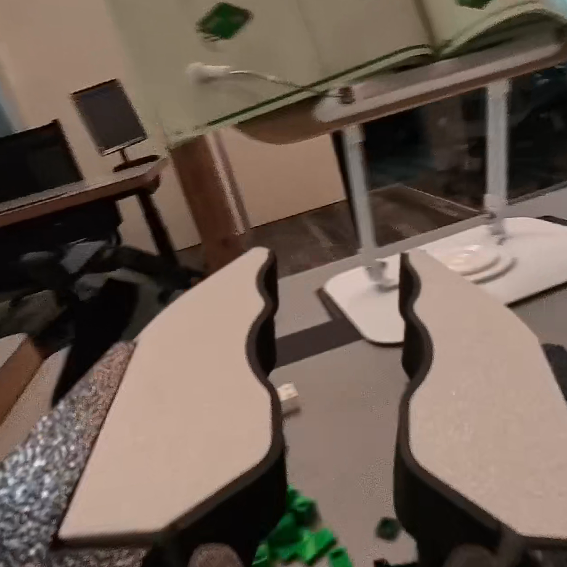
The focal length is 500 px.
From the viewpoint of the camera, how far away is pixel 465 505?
0.207ft

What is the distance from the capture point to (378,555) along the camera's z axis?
0.636ft

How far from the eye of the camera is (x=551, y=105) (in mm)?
2872

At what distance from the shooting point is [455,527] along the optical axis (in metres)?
0.065

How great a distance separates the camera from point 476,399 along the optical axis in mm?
78

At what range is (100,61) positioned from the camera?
3.441 meters

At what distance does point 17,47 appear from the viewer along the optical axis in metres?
3.380

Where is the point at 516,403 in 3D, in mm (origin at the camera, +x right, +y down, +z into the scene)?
(39, 20, 77)

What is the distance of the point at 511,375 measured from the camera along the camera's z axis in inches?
3.23

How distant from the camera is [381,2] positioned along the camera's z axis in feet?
1.015

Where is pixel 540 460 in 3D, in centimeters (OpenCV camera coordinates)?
(3.8, 2.6, 6.7)
